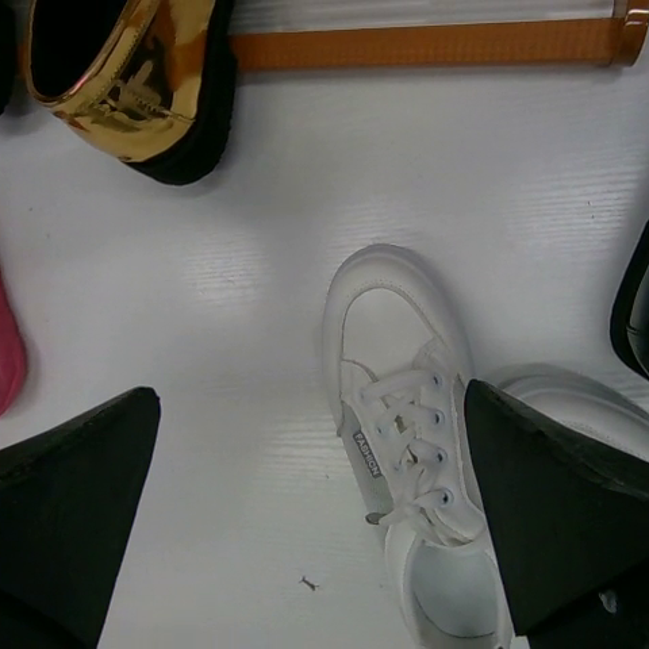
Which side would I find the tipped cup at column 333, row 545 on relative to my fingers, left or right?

I can't tell, because I don't see any tipped cup.

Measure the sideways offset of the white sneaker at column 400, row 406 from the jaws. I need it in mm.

43 mm right

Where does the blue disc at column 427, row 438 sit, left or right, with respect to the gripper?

I can't see the blue disc here.

